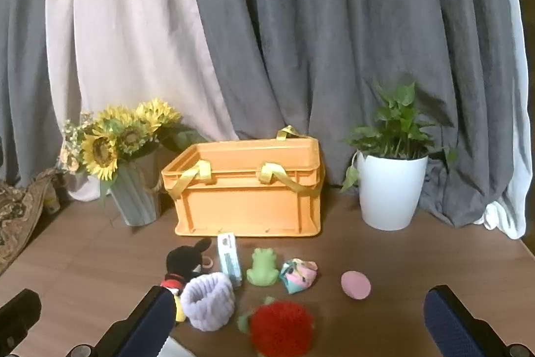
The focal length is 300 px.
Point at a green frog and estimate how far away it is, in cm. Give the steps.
Pixel: (262, 265)
Endpoints: (262, 248), (262, 286)
Apparent size = 286 - 248 = 38 px
Actual size ≈ 5.9 cm
Distance = focal length × actual size / apparent size = 300 × 5.9 / 38 = 46.6 cm
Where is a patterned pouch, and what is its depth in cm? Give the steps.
Pixel: (298, 274)
Endpoints: (294, 258), (304, 290)
Apparent size = √((304 - 294)² + (290 - 258)²) = 34 px
Actual size ≈ 4.9 cm
Distance = focal length × actual size / apparent size = 300 × 4.9 / 34 = 43.2 cm
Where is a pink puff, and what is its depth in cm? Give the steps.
Pixel: (356, 284)
Endpoints: (341, 285), (371, 285)
Apparent size = 371 - 341 = 30 px
Actual size ≈ 4.3 cm
Distance = focal length × actual size / apparent size = 300 × 4.3 / 30 = 43.0 cm
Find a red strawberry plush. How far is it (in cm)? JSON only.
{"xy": [281, 330], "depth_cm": 31.8}
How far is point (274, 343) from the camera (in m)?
0.316
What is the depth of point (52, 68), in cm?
57.0
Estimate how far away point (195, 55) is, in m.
0.630
